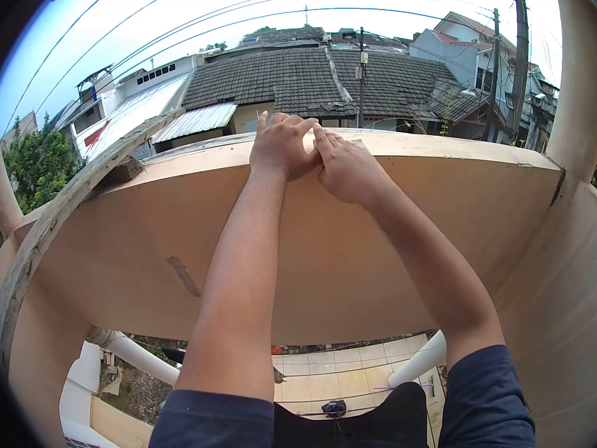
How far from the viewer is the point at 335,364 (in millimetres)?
3047

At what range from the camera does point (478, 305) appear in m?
0.208

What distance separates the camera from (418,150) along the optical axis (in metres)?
0.396

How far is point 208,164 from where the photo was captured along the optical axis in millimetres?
401

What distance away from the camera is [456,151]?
389 mm

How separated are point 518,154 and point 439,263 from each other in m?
0.586

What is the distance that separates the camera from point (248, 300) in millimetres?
188

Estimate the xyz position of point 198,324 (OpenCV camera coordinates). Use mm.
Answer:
(-89, 86, 172)

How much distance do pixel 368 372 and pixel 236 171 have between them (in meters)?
3.369

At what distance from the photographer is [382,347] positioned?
10.283ft

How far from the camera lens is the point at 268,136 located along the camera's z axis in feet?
1.189

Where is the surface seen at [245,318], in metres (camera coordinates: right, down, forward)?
(-0.046, 0.079, 0.179)

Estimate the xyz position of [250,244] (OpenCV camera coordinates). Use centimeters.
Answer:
(-5.0, 2.2, 23.6)

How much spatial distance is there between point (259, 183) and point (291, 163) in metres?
0.067

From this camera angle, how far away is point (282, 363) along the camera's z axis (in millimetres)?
3092
